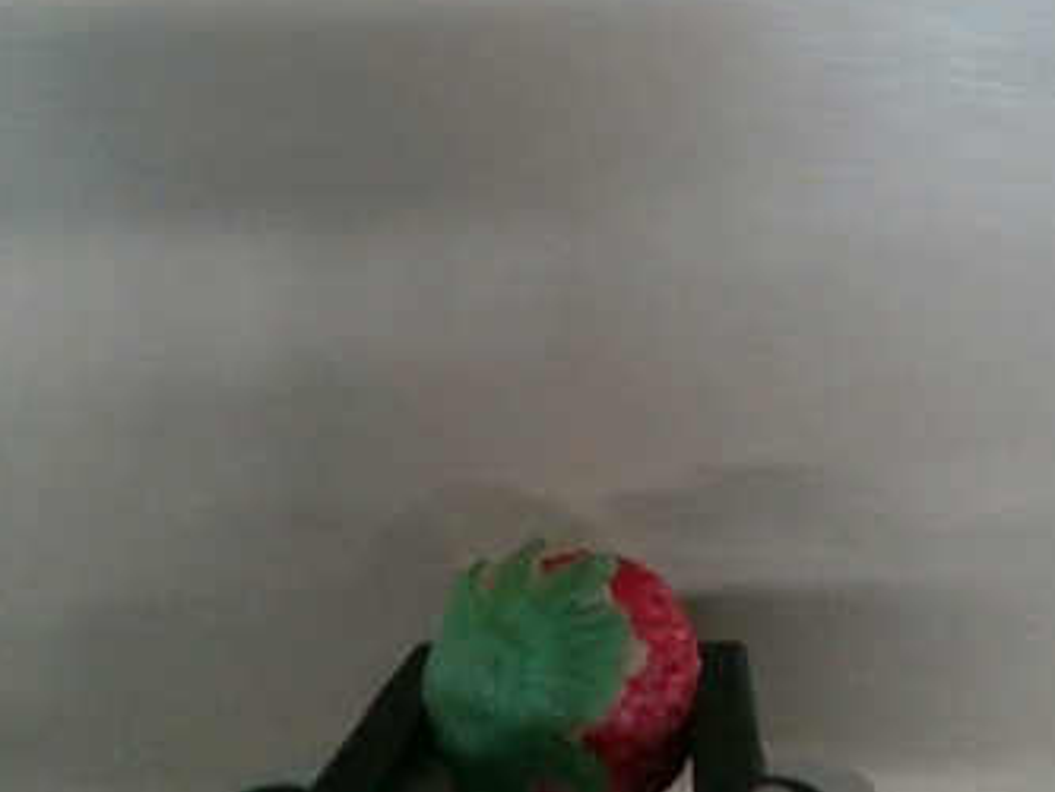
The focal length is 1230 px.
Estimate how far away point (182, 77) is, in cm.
15.3
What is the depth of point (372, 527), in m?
0.163
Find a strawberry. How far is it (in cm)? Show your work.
Pixel: (565, 663)
Endpoints: (425, 666), (689, 719)
Size in the image = sqrt((689 - 425)**2 + (719 - 666)**2) = 269 px
Physical size ~ 3.1 cm
Distance = focal length * physical size / size in the image = 1230 * 3.1 / 269 = 14.2 cm
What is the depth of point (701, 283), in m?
0.158
